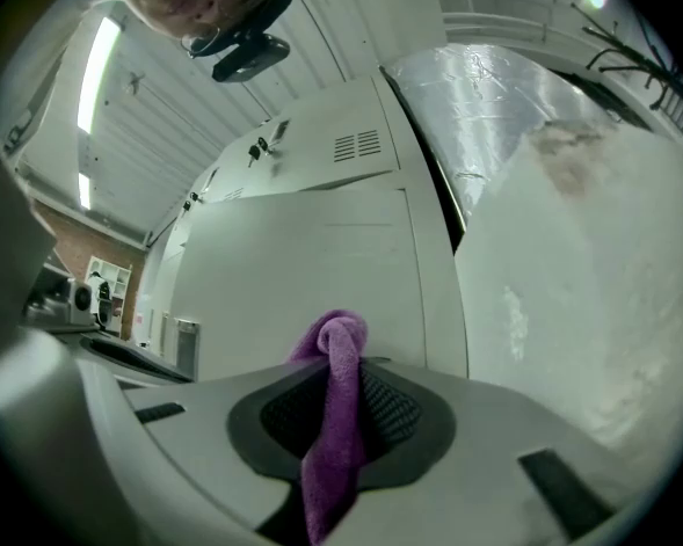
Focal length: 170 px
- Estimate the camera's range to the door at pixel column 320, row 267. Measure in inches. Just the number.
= 6.0
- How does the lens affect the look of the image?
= The wide fisheye lens bends straight lines and leaves the corners dark.
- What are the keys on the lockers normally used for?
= Locking and unlocking the doors.
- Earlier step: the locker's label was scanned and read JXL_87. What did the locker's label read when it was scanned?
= JXL_87
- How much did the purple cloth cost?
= Can't tell from the photo.
